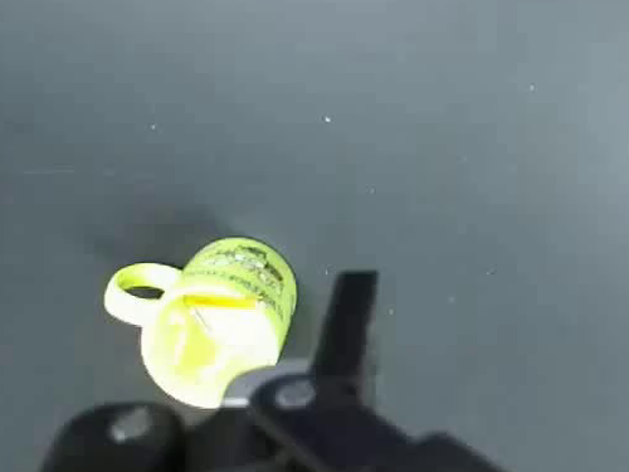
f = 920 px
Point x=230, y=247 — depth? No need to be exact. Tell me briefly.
Around 67 cm.
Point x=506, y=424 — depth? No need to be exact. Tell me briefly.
Around 71 cm.
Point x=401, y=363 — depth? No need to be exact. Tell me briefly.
Around 70 cm.
